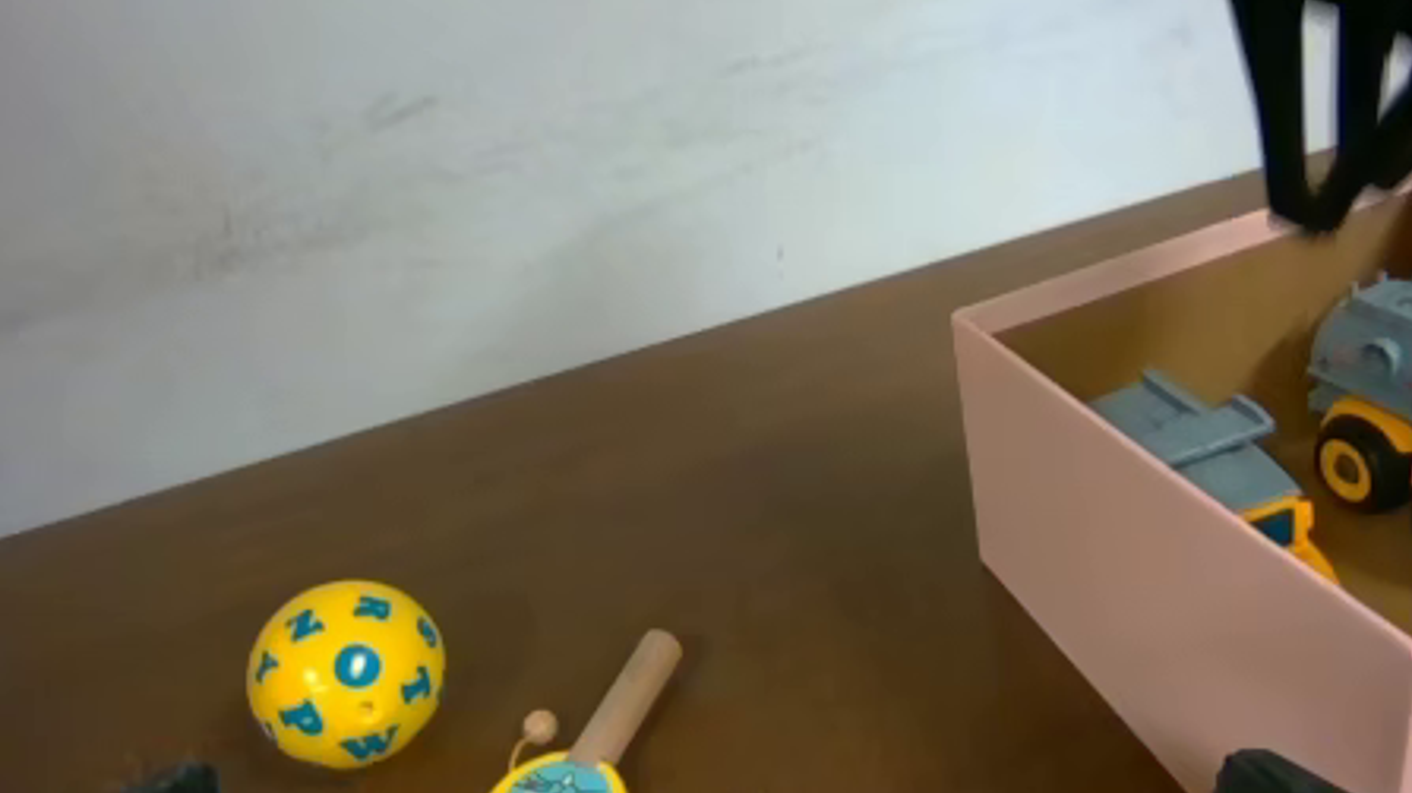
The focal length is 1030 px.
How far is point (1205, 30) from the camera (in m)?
0.612
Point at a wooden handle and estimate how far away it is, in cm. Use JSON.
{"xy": [639, 684], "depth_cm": 35.0}
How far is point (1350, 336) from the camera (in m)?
0.350
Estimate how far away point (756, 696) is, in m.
0.352
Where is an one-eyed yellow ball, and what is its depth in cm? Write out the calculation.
Position in the image: (352, 649)
Opposite edges: (247, 674), (443, 674)
Span in the image = 443 - 247 = 196 px
Actual span ≈ 6.2 cm
Distance from the camera = focal length · actual span / span in the image = 1030 · 6.2 / 196 = 32.6 cm
